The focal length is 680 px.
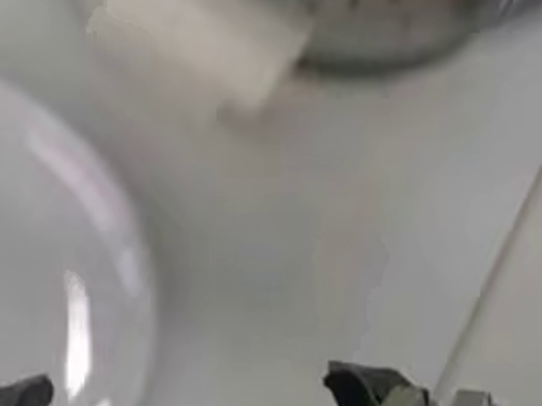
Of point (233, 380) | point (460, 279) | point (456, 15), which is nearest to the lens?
point (456, 15)

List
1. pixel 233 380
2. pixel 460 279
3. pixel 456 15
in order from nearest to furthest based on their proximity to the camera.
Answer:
1. pixel 456 15
2. pixel 233 380
3. pixel 460 279

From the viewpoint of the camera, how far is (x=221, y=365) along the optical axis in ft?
1.610

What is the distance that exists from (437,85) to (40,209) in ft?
1.071

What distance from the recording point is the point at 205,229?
49.0 centimetres

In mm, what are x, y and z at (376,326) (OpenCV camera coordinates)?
(78, 96, 540)

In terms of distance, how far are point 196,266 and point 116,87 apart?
139 mm

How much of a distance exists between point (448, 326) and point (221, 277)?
194 mm

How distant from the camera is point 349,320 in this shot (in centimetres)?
53.2

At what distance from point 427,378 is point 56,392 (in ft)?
0.950

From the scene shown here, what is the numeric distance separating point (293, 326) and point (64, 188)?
19.8cm

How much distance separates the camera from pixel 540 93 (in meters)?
0.606

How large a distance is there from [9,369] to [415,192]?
1.096 feet

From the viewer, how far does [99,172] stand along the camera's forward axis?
0.447 meters

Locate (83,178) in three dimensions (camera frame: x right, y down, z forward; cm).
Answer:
(-12.7, -1.7, 44.4)

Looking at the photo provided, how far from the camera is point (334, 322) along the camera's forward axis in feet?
1.729

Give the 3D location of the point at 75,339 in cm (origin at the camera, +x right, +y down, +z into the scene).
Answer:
(-13.3, 9.3, 44.5)

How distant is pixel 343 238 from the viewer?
1.746ft

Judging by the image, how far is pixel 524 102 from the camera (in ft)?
1.967

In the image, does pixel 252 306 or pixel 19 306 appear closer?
pixel 19 306

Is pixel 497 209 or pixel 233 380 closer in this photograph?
pixel 233 380

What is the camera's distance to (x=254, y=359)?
1.642 ft
